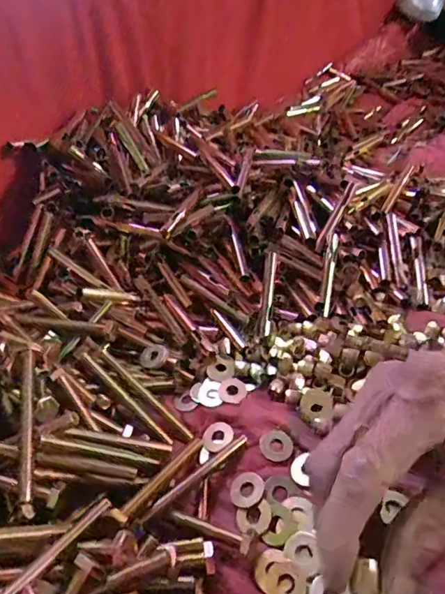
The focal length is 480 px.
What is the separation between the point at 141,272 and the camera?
0.47 meters

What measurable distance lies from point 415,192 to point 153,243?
0.30m

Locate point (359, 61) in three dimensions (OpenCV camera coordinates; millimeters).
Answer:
(276, -473, 948)

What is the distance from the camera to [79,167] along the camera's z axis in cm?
48.9

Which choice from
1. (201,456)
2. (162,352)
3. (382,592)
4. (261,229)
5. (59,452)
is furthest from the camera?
(261,229)

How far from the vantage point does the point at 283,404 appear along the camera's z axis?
388 mm

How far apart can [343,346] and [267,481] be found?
12.5cm

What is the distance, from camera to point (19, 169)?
52.0 centimetres

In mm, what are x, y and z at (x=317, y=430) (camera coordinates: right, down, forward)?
(70, 99, 366)

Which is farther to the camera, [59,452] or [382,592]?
[59,452]

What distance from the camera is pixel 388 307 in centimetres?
45.0

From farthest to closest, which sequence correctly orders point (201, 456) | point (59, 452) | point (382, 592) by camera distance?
point (201, 456) > point (59, 452) > point (382, 592)

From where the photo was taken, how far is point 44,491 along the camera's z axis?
0.30m

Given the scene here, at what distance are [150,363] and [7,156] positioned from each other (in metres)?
0.29

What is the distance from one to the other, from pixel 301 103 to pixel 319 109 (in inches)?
1.54

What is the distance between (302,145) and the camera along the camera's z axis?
0.65 meters

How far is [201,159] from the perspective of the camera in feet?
1.64

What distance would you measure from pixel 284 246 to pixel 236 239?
4.8 cm

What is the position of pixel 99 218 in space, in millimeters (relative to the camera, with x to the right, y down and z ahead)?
(-123, -78, 475)

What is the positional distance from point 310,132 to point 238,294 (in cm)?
38.7

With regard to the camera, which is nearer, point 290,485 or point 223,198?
point 290,485

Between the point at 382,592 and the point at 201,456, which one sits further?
the point at 201,456

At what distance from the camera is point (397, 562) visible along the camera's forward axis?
0.19 metres
